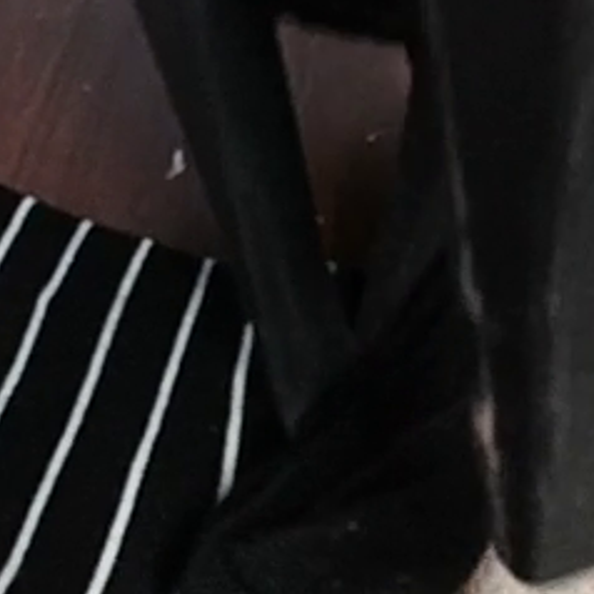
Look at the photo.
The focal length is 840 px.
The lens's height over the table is 11.3 centimetres.
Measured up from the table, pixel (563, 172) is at 7.1 centimetres.
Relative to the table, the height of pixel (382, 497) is 1.9 centimetres.
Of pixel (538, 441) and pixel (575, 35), pixel (575, 35) is higher.
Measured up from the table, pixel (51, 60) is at 0.0 centimetres.
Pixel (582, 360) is 5.7 centimetres above the table.
